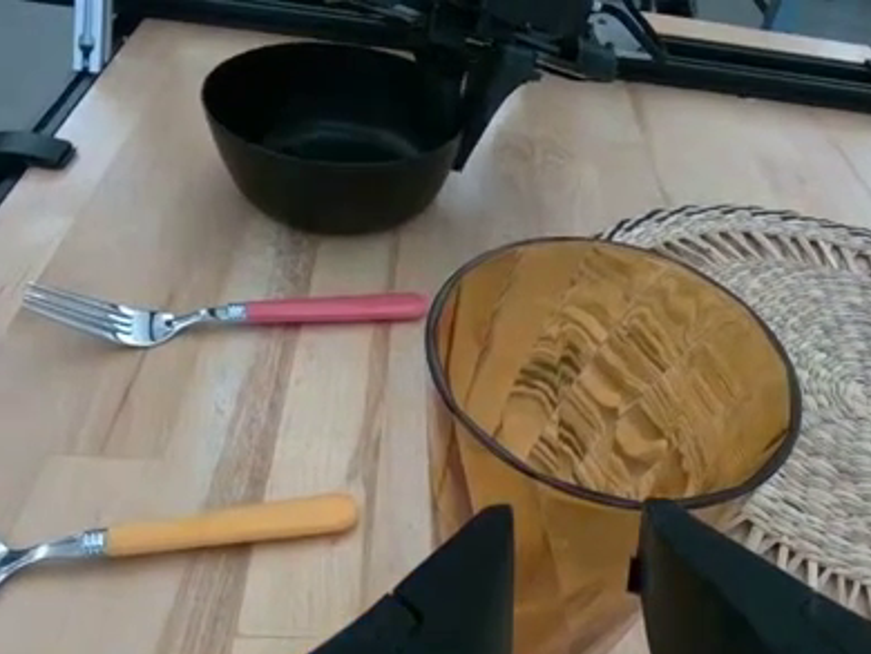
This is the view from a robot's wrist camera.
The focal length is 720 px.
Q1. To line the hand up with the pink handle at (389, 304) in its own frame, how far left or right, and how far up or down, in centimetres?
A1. Left by 7.1 cm; down by 3.1 cm

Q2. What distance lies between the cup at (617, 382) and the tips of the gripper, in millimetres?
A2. 122 mm

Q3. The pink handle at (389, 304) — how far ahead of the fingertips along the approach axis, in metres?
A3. 0.293 m

